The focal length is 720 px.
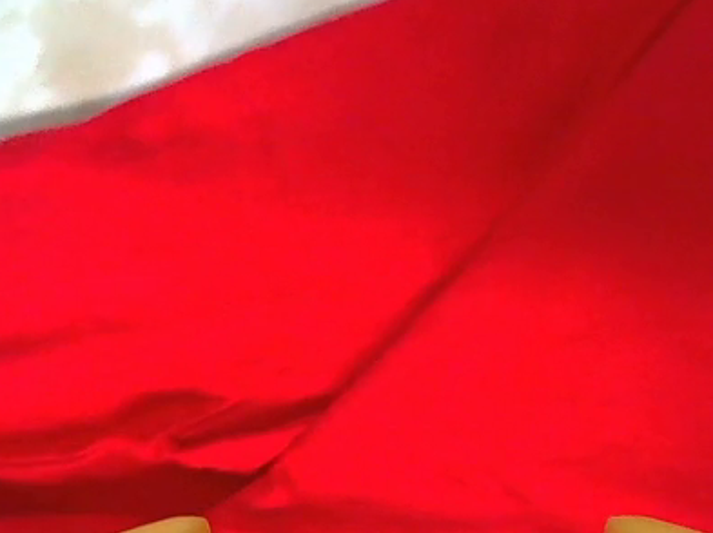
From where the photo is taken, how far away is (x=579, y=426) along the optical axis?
177 mm

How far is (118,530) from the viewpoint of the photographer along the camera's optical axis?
20.8cm

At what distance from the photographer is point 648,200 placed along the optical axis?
178 mm

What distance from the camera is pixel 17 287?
231 mm

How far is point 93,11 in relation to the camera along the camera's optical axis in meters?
0.249

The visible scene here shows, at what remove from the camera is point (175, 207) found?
0.718ft

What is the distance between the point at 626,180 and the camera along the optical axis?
18.0 cm

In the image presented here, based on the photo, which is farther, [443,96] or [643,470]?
[443,96]

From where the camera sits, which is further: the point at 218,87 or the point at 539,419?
the point at 218,87

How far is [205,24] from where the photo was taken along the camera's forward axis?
23.5cm

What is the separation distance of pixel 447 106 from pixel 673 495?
117 mm

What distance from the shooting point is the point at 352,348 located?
0.198 meters

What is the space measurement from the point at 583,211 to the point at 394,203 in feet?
0.168

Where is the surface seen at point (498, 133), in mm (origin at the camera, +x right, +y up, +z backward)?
(39, 36, -193)

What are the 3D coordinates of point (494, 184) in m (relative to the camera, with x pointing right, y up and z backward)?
(0.038, 0.022, -0.193)

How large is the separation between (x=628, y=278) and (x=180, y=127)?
13.9cm

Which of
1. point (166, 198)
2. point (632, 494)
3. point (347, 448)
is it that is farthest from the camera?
point (166, 198)

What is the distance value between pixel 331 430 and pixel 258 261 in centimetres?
5.2

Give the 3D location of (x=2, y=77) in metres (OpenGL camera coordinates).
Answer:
(-0.123, 0.066, -0.258)

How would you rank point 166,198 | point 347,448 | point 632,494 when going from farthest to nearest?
point 166,198 > point 347,448 > point 632,494

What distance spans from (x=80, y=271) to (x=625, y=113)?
0.543 feet

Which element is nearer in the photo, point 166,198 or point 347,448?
point 347,448

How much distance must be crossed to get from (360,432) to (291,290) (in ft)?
0.145
